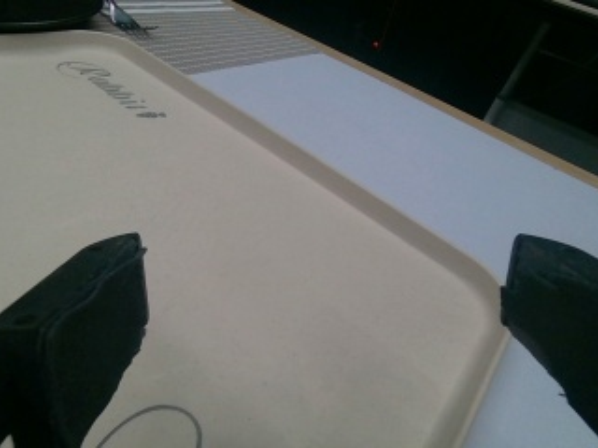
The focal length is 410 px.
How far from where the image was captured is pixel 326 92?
1.303 ft

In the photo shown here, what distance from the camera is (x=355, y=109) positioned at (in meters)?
0.38

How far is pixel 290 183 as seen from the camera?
0.25 meters

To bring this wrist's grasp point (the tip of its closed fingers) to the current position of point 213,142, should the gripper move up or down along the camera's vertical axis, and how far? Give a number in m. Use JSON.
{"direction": "up", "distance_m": 0.063}

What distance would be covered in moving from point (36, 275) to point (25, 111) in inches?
5.41

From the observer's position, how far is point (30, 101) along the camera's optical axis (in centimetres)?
25.2

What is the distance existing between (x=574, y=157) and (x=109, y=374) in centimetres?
190.2

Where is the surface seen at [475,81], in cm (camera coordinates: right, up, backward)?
(68.3, 55.4, -158.4)

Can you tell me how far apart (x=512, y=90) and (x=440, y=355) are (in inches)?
65.23

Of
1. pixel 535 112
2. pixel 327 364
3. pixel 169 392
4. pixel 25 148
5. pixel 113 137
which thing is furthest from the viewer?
pixel 535 112

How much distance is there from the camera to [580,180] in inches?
14.99

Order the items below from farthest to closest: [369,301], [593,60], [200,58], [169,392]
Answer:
1. [593,60]
2. [200,58]
3. [369,301]
4. [169,392]

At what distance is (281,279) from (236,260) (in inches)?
0.92

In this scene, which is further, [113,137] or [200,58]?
[200,58]

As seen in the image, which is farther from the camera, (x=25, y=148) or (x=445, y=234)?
(x=445, y=234)

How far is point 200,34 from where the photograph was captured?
0.44 meters

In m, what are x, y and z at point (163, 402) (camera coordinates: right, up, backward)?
(-0.046, -0.061, -0.136)

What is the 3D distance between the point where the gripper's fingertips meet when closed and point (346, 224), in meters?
0.13

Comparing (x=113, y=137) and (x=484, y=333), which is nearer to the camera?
(x=484, y=333)

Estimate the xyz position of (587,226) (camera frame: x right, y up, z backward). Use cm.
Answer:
(22.2, -0.2, -31.6)

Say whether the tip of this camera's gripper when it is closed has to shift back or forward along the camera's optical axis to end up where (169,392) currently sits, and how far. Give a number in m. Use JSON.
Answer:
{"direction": "forward", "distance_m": 0.026}

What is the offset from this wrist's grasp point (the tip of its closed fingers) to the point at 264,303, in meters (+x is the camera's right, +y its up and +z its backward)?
(-0.021, -0.027, -0.067)

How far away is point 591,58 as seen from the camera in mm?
1415

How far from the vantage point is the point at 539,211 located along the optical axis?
31.4cm

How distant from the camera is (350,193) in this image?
0.828ft

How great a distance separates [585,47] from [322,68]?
141.2cm
